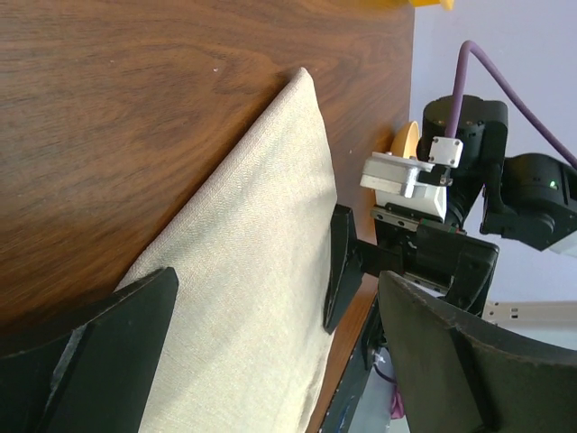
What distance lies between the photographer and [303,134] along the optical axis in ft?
0.80

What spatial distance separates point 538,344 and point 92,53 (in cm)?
14.8

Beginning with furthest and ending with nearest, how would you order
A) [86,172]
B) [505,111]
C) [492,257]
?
[505,111], [492,257], [86,172]

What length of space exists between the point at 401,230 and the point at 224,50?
21.9 centimetres

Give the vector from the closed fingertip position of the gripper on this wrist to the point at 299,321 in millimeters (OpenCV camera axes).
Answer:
(13, 58, 136)

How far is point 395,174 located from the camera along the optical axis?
0.25 m

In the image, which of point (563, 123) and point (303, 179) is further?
point (563, 123)

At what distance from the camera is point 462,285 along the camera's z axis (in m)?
0.27

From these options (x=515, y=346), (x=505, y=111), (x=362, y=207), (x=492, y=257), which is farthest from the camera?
(x=362, y=207)

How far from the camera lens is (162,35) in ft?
0.44

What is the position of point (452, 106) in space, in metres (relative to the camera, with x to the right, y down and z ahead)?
(0.126, -0.089, 0.278)

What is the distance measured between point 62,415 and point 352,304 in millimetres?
401

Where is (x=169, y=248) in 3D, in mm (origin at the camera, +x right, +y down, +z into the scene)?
(-53, 12, 149)

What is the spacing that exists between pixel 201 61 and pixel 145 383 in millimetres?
132

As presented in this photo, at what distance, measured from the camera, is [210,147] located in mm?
169

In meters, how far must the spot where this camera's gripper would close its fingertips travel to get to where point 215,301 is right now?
0.05

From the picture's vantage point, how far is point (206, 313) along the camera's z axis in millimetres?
175

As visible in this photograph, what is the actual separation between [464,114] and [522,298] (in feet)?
2.19

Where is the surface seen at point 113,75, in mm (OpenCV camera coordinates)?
(-62, -49, 119)

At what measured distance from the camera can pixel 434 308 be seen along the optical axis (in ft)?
0.33

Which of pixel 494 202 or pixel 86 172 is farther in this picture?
pixel 494 202

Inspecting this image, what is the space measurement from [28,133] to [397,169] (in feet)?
0.70

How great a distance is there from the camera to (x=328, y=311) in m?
0.33

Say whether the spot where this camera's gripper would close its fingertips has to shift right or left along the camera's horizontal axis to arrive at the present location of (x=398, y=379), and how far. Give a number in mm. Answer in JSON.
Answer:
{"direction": "right", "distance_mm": 44}

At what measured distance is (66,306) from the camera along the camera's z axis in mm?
114

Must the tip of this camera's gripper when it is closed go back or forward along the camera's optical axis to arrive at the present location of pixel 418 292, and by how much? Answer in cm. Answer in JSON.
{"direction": "back", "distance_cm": 3.4}

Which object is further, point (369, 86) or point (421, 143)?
point (369, 86)
